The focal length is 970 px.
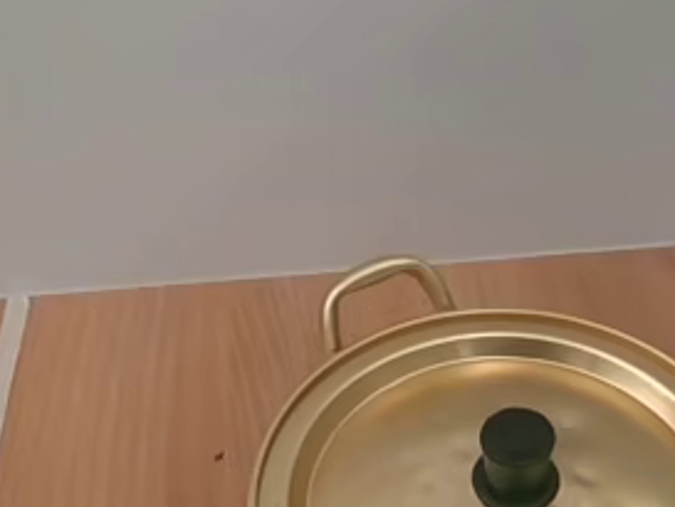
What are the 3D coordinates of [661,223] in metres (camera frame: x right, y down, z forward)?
(0.168, -0.015, 0.496)

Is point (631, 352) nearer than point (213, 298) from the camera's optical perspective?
Yes

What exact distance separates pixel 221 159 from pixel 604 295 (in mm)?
200

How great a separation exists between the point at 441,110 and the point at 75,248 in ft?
0.634

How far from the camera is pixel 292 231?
1.604ft

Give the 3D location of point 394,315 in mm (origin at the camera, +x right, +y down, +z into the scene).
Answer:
(29, 31, 480)

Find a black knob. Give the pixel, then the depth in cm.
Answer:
(520, 458), 28.2 cm

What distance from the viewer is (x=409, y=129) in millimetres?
453

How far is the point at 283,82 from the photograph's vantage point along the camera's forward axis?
435 millimetres

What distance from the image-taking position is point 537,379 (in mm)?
346

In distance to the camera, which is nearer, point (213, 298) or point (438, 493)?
point (438, 493)

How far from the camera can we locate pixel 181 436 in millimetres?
428

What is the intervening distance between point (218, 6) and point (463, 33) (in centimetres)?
10.4

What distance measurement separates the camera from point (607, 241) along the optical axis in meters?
0.504

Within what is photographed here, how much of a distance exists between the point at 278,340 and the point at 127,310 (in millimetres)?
82

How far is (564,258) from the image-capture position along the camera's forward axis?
0.503m

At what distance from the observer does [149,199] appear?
47.2 centimetres
